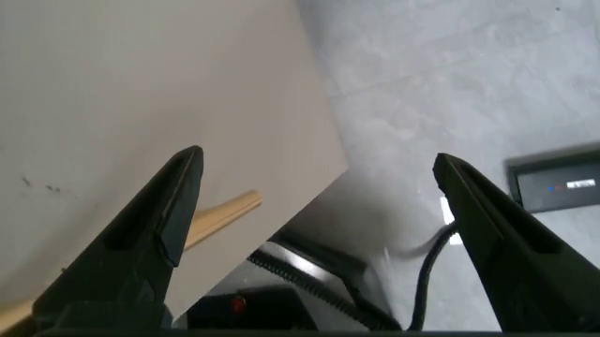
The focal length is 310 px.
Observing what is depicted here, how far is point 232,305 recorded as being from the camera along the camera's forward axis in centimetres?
60.0

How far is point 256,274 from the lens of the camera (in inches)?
23.39

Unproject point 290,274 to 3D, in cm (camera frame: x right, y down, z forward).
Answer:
(-1.6, 19.6, 56.1)

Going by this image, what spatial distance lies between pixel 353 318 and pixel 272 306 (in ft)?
0.498

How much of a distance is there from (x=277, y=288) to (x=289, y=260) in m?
0.063

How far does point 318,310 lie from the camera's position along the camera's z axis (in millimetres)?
559

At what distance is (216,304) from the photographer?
61.3 centimetres

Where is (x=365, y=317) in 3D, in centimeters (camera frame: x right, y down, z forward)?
(11.6, 26.4, 53.7)

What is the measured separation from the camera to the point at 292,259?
56.8cm

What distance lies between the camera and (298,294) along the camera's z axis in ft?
1.867

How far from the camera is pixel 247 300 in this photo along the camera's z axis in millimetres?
596

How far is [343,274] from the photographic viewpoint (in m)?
0.573

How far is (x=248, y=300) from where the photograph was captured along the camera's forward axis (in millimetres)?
595

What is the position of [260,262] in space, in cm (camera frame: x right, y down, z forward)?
(-7.3, 17.7, 57.3)
